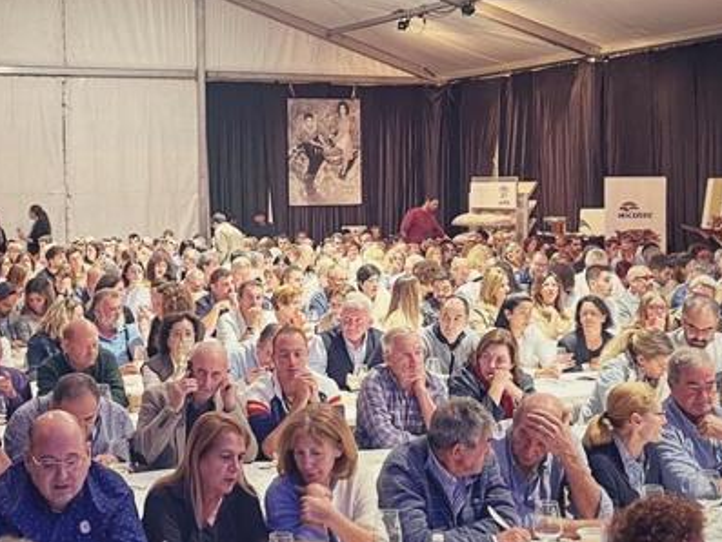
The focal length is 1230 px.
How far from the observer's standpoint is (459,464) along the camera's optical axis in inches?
168

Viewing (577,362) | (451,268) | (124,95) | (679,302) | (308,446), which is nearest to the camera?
(308,446)

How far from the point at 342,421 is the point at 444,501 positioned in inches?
17.6

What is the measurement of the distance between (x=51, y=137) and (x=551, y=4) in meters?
8.45

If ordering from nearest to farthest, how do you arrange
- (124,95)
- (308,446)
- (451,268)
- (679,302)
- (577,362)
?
(308,446) → (577,362) → (679,302) → (451,268) → (124,95)

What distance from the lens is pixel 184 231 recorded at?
21.2 meters

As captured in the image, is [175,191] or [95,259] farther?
[175,191]

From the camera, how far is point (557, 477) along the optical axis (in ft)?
15.4

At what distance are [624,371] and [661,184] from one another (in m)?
11.7

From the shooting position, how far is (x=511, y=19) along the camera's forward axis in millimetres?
17768

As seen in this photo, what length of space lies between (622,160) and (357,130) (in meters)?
6.01

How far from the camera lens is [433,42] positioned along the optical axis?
20.5 m

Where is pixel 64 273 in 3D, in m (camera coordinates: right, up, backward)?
(-2.86, -0.03, -11.67)

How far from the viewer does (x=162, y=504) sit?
155 inches

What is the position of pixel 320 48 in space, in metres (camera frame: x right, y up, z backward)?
(-0.72, 4.00, -21.89)

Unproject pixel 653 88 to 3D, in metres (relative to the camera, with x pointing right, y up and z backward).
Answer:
(4.14, 2.60, -17.66)

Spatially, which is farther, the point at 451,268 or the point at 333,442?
the point at 451,268

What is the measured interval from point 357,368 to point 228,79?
46.7 feet

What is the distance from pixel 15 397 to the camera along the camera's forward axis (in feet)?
20.8

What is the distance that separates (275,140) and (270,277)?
10.9m

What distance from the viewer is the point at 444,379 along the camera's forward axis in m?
6.64

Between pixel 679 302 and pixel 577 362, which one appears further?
pixel 679 302

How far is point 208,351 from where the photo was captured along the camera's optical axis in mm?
5333
